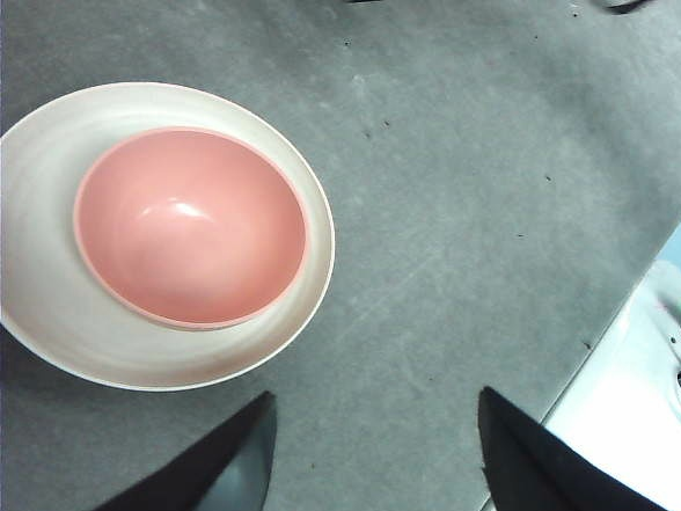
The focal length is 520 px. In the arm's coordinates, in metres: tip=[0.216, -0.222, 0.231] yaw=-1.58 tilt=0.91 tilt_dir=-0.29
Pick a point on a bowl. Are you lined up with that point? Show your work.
Bowl: pixel (189, 220)
Spot straight below the gripper: (256, 500)
Gap right in the image ≈ -0.062 m
Gap up in the image ≈ 0.160 m
Image right, in the arm's axes = (cos(yaw), sin(yaw)) = (cos(-1.58), sin(-1.58)) = (-0.009, -1.000)
Image up, in the arm's axes = (-sin(yaw), cos(yaw)) = (1.000, -0.009)
Move = gap right × image right + gap up × image up = -0.062 × (-0.009, -1.000) + 0.160 × (1.000, -0.009) = (0.161, 0.061) m
New position = tip + move = (0.216, -0.222) + (0.161, 0.061) = (0.377, -0.161) m
Distance to move = √(0.161² + 0.061²) = 0.172 m
Lined up (within 0.02 m)? 0.172 ≥ 0.02, so no
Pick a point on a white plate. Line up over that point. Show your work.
White plate: pixel (58, 309)
Spot straight below the gripper: (256, 500)
Gap right in the image ≈ -0.113 m
Gap up in the image ≈ 0.081 m
Image right, in the arm's axes = (cos(yaw), sin(yaw)) = (cos(-1.58), sin(-1.58)) = (-0.009, -1.000)
Image up, in the arm's axes = (-sin(yaw), cos(yaw)) = (1.000, -0.009)
Move = gap right × image right + gap up × image up = -0.113 × (-0.009, -1.000) + 0.081 × (1.000, -0.009) = (0.082, 0.112) m
New position = tip + move = (0.216, -0.222) + (0.082, 0.112) = (0.298, -0.110) m
Distance to move = √(0.082² + 0.112²) = 0.139 m
Lined up before the move (within 0.02 m)? 0.139 ≥ 0.02, so no
